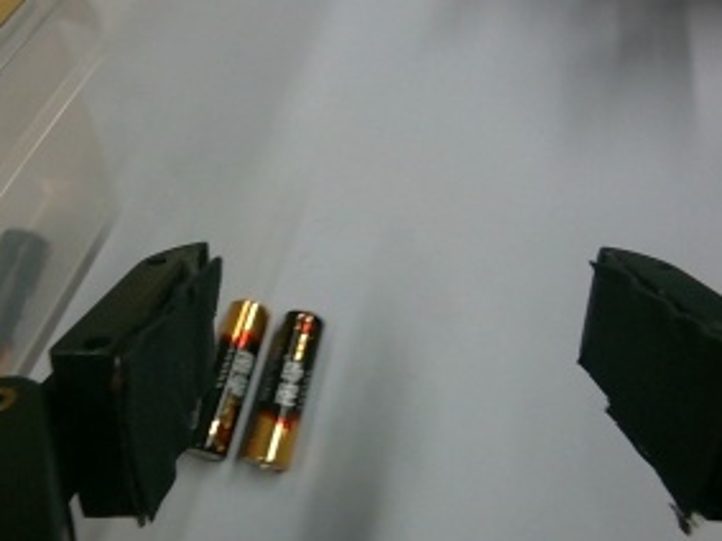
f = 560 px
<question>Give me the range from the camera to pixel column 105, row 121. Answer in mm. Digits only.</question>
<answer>225</answer>
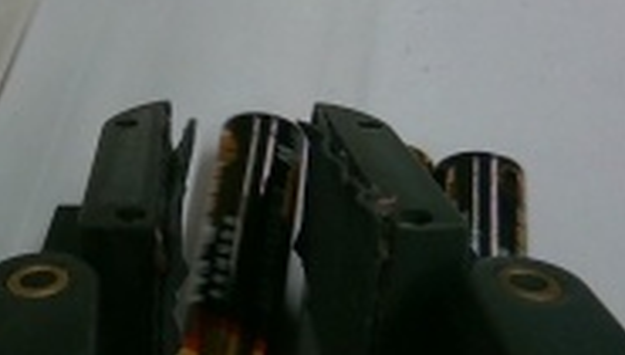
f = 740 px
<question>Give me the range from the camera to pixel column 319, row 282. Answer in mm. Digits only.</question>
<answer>90</answer>
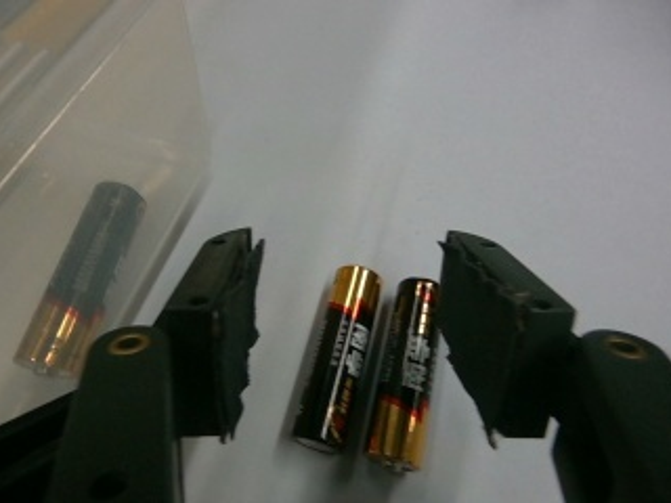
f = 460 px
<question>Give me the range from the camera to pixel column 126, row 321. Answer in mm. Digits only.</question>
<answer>130</answer>
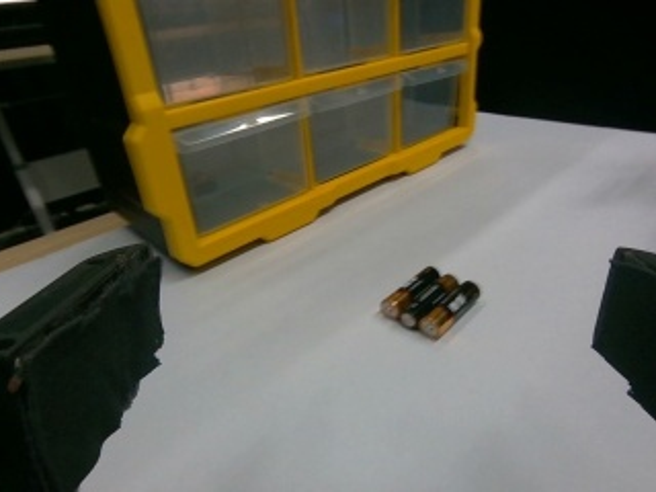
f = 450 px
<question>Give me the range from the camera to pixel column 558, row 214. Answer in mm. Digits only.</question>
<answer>377</answer>
